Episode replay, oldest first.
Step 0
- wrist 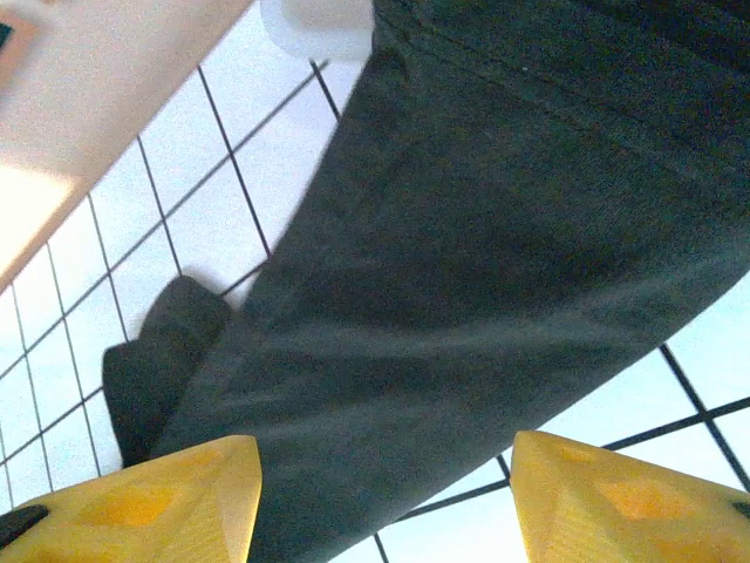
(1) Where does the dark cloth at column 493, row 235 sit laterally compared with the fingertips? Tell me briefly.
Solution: Should be 5.3 cm right.
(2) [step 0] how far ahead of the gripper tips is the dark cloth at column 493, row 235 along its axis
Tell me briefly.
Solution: Close to 13.6 cm.
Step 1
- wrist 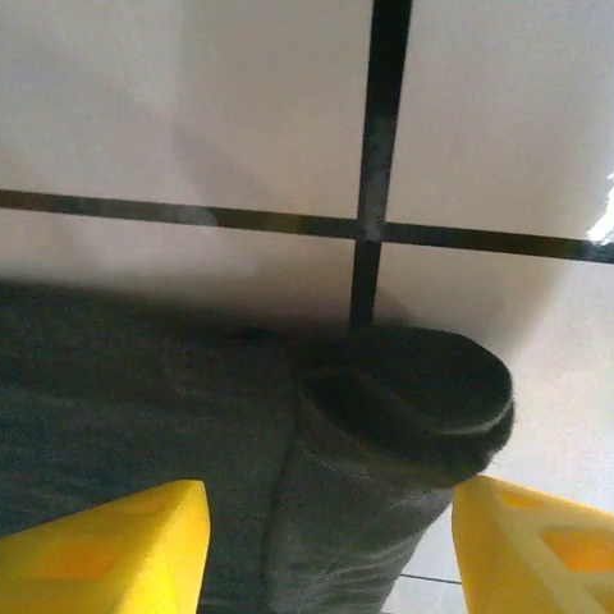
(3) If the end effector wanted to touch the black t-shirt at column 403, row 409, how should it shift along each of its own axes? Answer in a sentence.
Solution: It's 1.3 cm right, 1.8 cm up and 0.2 cm forward.
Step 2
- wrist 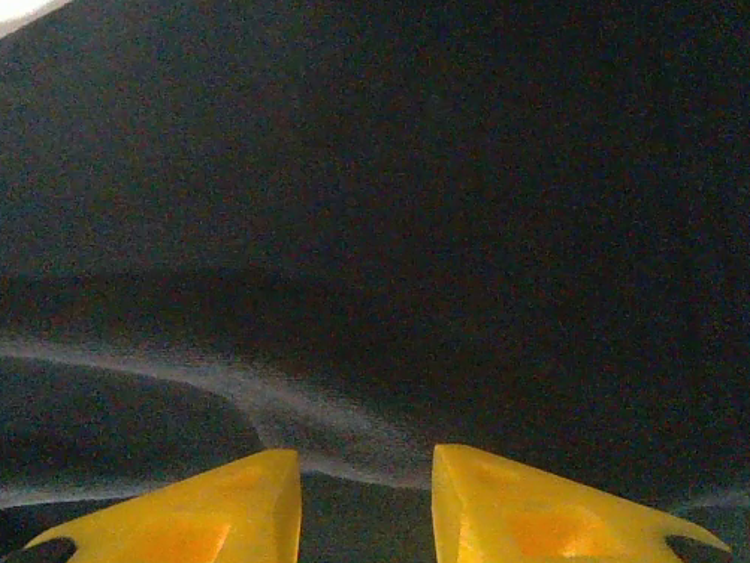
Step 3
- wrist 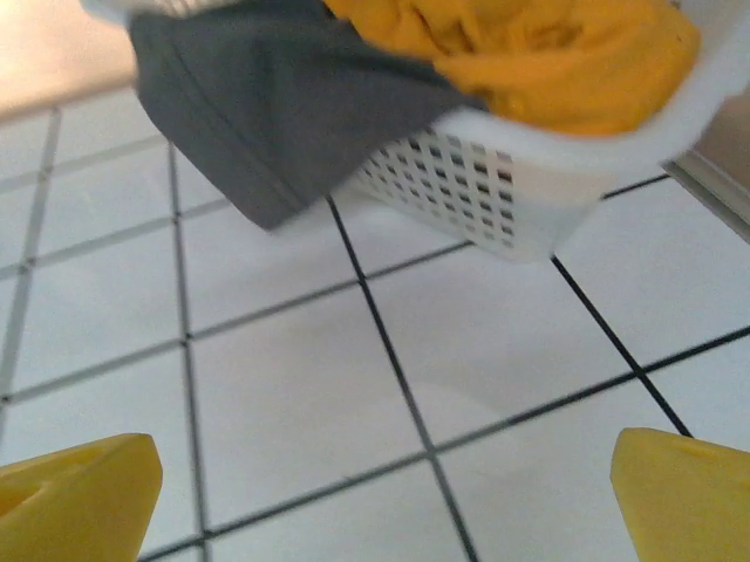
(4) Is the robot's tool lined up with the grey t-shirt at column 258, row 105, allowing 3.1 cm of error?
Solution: no
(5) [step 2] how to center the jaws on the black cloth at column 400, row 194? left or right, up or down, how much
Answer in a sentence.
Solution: I'd say 0.8 cm right and 2.8 cm up.
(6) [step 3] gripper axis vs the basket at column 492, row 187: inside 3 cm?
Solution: no
